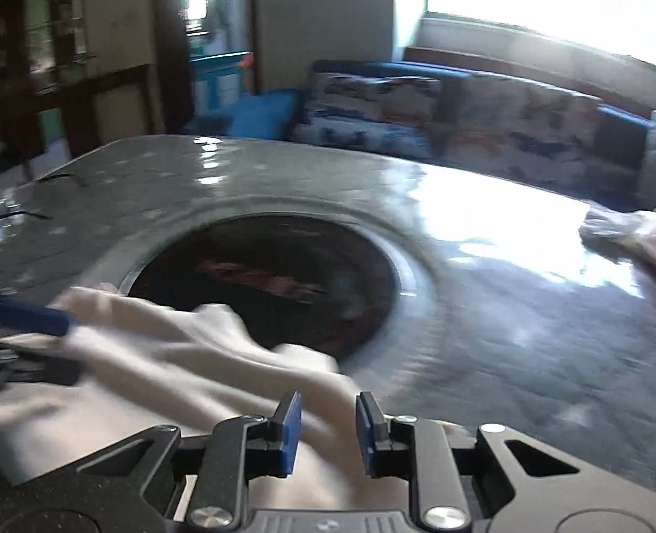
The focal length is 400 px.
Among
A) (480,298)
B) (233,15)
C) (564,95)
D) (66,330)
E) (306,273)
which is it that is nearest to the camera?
(66,330)

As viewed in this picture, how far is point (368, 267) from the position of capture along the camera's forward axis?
333 millimetres

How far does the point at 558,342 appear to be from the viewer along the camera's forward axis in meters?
0.248

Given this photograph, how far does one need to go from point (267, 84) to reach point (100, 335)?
2.213 meters

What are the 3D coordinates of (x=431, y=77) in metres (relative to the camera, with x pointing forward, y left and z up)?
(1.673, -0.478, 0.895)

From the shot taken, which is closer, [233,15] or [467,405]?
[467,405]

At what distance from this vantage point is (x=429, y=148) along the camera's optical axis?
5.548 feet

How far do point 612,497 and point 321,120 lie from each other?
6.030ft

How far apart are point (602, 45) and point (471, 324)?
2.681 m

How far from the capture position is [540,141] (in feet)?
4.822

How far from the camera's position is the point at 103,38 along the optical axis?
2.334m

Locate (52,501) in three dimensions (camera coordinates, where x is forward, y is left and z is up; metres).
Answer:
(0.047, 0.048, -0.039)

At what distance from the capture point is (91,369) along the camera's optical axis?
0.205 metres

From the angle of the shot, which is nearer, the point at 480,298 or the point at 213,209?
the point at 480,298

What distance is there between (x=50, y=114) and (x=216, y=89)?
2.006m

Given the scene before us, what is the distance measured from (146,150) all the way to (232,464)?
0.718 m

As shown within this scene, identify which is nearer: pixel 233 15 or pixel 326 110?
pixel 326 110

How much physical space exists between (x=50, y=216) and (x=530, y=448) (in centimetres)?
58.1

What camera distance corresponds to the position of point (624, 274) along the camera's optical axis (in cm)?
32.2

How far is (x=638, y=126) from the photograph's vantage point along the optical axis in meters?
1.312

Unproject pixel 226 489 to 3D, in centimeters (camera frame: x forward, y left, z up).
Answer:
(6.0, 1.8, -3.9)

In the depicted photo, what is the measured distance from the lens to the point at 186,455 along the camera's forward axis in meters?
0.079

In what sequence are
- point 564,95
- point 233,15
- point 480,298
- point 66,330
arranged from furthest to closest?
point 233,15 → point 564,95 → point 480,298 → point 66,330
